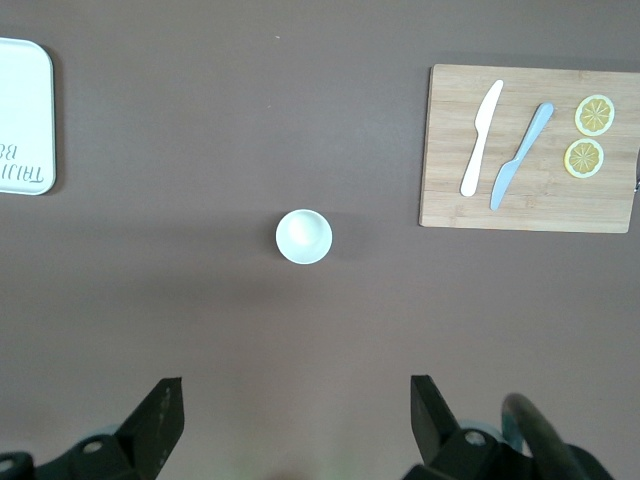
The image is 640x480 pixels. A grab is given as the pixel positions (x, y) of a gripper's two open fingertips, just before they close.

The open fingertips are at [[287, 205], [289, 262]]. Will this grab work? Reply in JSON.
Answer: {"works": true}

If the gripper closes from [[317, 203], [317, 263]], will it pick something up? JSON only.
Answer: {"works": true}

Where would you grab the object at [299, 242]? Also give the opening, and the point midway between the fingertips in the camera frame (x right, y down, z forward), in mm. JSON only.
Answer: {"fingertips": [[275, 226], [334, 239]], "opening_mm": 90, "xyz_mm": [-26, -13, 581]}

